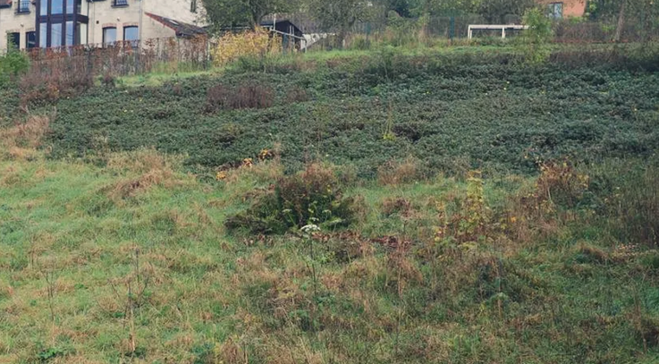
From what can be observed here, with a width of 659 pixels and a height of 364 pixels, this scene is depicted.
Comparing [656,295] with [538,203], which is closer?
[656,295]

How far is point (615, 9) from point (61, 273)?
63.8 feet

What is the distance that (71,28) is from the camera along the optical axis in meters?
41.1

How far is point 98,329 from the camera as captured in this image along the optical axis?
8.07m

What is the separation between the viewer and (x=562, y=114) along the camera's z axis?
1602 centimetres

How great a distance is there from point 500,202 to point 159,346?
5.47m

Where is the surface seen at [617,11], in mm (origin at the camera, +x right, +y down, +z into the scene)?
(7677, -4571, 25156)

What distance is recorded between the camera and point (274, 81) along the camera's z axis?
808 inches

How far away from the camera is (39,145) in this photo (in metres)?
17.1

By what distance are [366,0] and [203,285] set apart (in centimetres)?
2142

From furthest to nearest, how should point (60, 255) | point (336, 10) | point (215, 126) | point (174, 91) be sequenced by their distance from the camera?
1. point (336, 10)
2. point (174, 91)
3. point (215, 126)
4. point (60, 255)

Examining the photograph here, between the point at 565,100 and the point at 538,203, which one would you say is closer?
the point at 538,203

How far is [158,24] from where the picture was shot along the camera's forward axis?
129ft

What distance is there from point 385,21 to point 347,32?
294 centimetres

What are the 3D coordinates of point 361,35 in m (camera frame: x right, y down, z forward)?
(0.93, -4.42, 27.27)

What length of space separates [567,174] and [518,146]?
2371 millimetres

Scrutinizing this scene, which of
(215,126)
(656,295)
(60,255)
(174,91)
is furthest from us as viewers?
(174,91)

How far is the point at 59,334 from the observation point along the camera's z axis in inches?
312

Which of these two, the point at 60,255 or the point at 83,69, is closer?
the point at 60,255

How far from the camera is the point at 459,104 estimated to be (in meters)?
17.2

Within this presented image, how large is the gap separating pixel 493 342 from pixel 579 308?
1.14 metres

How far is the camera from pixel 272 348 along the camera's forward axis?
7.34 meters

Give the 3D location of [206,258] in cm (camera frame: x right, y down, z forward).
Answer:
(-142, 88, 1004)
